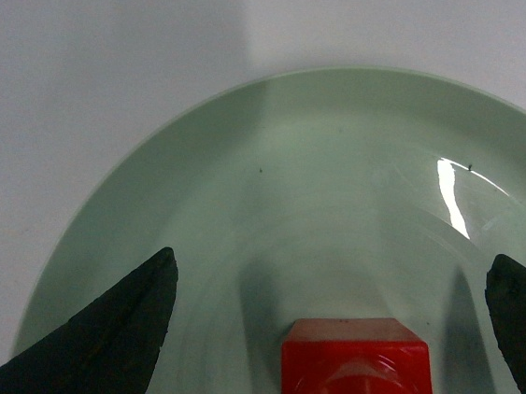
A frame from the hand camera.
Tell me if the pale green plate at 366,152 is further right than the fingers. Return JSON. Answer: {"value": true}
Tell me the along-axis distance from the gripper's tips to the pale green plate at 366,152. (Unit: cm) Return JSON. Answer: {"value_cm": 3.8}
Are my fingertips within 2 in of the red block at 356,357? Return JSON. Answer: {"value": true}
